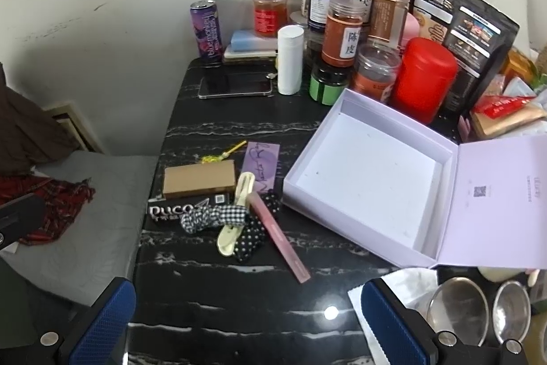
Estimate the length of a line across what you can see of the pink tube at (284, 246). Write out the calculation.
Physical size: about 13.0 cm
Edge pixels: (250, 193), (306, 280)
Size in pixels = sqrt((306 - 250)^2 + (280 - 193)^2) = 103 px
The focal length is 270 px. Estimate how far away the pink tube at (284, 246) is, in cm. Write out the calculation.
Depth = focal length * physical size / size in pixels = 270 * 13.0 / 103 = 34.1 cm
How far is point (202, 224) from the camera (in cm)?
34.7
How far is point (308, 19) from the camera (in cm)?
41.7
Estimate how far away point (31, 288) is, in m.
0.65
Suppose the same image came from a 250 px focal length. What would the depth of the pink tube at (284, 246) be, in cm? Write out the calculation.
Depth = focal length * physical size / size in pixels = 250 * 13.0 / 103 = 31.6 cm
